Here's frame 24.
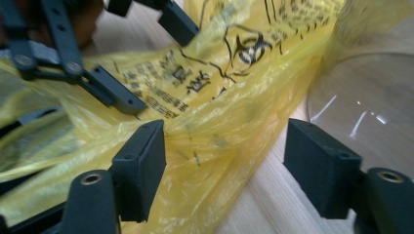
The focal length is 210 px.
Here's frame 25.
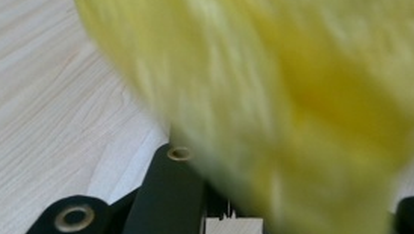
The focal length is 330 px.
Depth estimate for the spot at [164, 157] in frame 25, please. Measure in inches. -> 3.1 in
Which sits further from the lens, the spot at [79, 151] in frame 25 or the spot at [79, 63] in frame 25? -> the spot at [79, 63] in frame 25
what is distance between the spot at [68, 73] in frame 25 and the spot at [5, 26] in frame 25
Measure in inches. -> 4.6 in
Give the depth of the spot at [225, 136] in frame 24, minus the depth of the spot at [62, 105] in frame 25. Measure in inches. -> -4.9 in
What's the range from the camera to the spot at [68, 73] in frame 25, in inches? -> 10.6 in
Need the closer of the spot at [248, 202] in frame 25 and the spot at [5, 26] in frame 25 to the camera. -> the spot at [248, 202] in frame 25
